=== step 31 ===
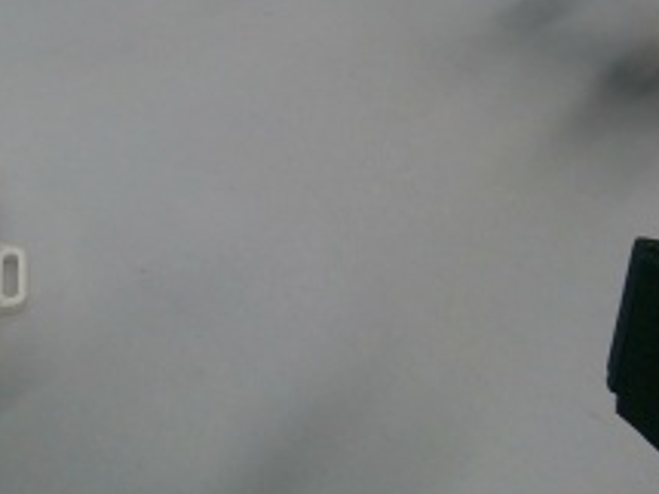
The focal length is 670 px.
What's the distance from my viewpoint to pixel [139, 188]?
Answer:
~233 mm.
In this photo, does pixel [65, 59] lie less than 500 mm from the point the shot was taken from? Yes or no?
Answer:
Yes.
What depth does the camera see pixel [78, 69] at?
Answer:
~262 mm.
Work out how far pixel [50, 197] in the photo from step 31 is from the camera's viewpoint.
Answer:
~218 mm.
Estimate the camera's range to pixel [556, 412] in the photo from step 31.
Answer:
~231 mm.
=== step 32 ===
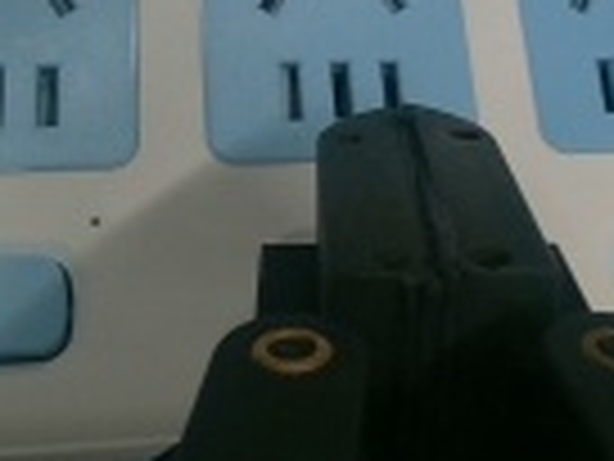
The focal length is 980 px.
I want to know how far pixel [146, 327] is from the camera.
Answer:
~112 mm.
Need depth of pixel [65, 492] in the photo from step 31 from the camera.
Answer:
~163 mm.
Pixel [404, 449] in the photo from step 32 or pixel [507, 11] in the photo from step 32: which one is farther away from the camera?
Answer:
Pixel [507, 11] in the photo from step 32.
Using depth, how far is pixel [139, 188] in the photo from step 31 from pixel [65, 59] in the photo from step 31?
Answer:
~78 mm.
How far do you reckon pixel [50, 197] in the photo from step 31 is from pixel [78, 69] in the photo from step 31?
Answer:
~73 mm.
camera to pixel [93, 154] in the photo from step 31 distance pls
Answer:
~235 mm.
